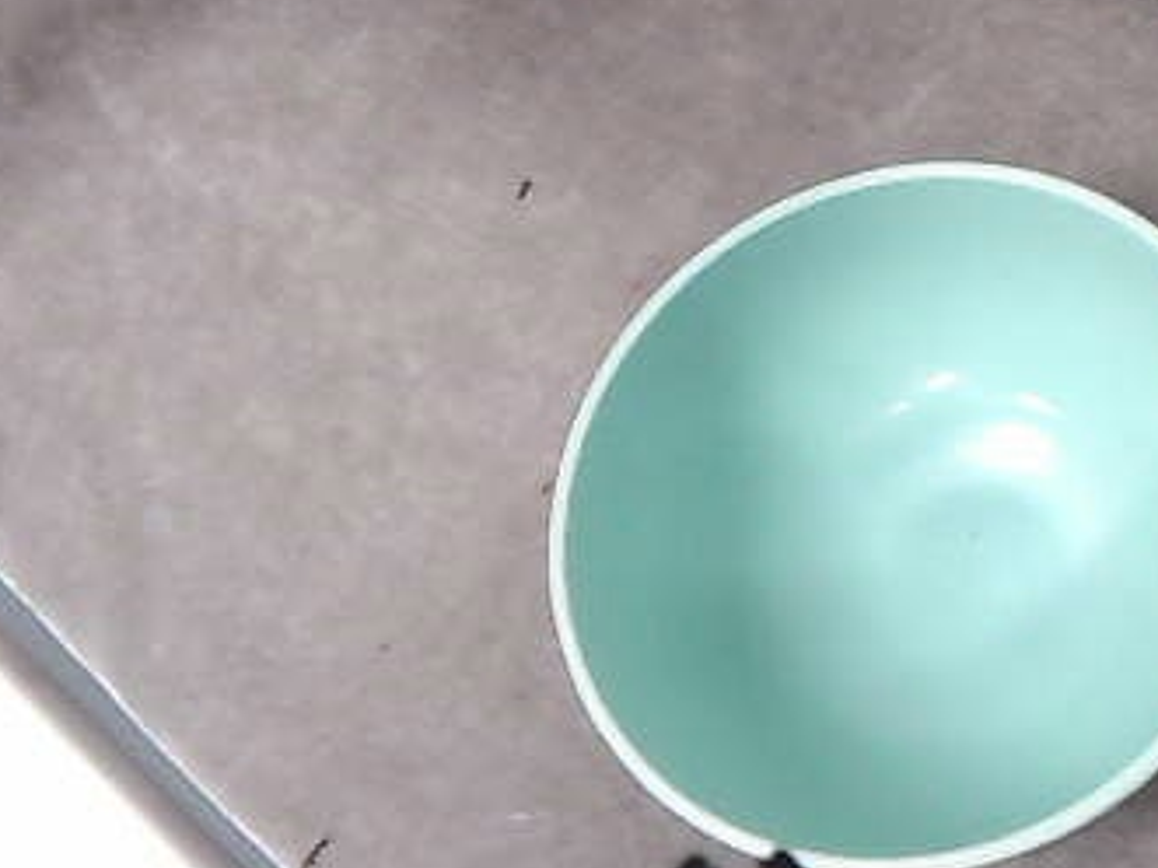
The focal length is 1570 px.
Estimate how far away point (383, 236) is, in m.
0.383
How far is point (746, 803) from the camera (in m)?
0.241
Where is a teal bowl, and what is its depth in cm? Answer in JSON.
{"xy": [914, 516], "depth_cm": 30.1}
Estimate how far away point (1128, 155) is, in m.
0.316
